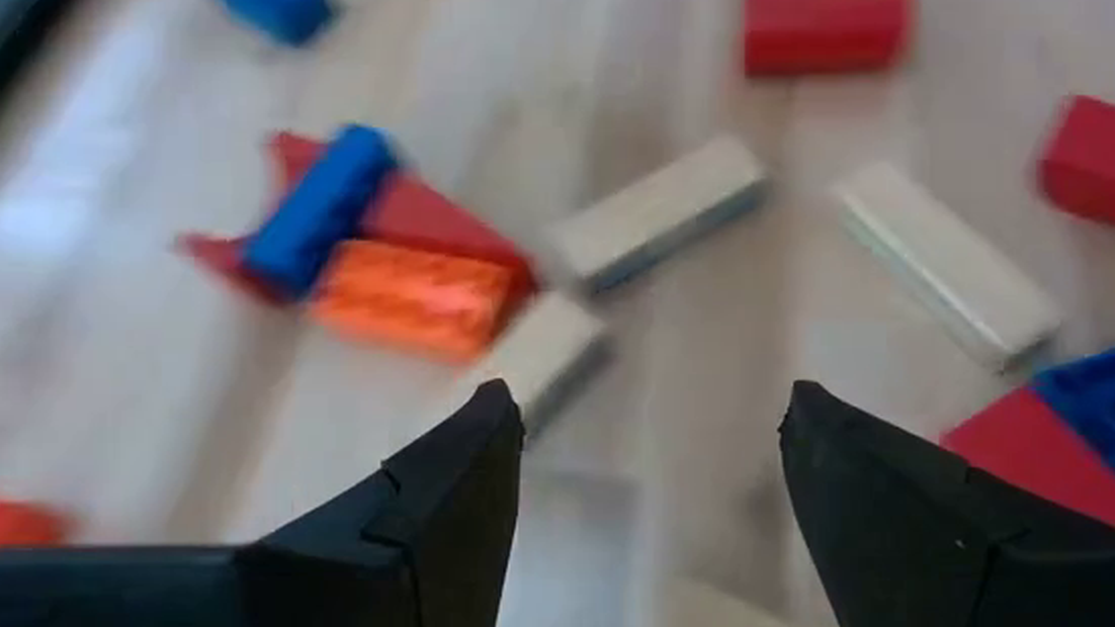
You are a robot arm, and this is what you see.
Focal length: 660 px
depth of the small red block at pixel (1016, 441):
15.8cm.
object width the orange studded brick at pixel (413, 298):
3.3cm.
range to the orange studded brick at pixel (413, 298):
21.9cm.
